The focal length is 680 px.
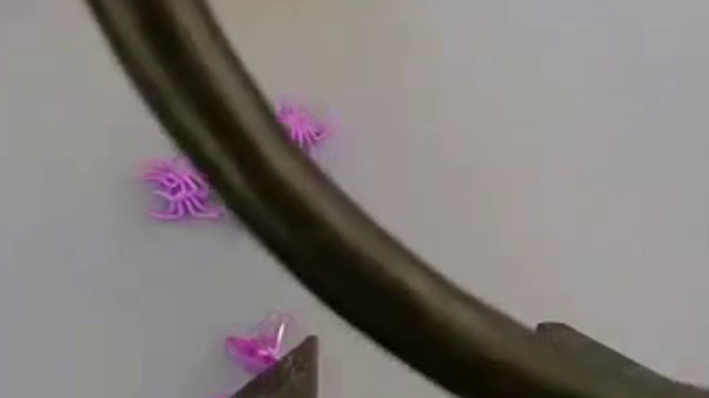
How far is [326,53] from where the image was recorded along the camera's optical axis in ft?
0.94

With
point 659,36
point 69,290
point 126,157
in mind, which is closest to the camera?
point 69,290

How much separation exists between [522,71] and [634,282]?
10.3cm

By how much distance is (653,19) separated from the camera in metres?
0.33

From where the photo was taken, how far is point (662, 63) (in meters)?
0.32

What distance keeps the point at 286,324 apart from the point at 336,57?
0.394 feet

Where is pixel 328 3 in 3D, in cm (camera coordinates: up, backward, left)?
(8.6, -30.1, 1.1)

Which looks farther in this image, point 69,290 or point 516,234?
point 516,234

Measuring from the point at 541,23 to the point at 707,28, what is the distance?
0.09 metres

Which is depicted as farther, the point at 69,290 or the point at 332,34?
the point at 332,34

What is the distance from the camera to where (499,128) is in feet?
0.92

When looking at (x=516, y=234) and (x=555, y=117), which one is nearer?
(x=516, y=234)

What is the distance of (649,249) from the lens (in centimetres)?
26.2

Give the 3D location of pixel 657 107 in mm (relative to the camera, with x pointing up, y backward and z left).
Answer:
(40, -302, -134)

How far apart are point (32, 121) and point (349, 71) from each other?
124mm

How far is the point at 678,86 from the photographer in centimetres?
31.1

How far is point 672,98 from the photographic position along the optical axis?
30.6 centimetres

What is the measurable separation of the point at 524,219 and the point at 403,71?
0.08 meters

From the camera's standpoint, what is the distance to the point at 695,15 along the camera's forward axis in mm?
338

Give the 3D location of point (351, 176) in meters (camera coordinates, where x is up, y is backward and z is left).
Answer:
(0.008, -0.257, 0.001)

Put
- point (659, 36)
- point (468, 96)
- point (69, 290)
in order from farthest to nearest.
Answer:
1. point (659, 36)
2. point (468, 96)
3. point (69, 290)

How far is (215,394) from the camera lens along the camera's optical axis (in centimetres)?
20.8

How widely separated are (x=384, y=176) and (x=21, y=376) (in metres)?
0.14
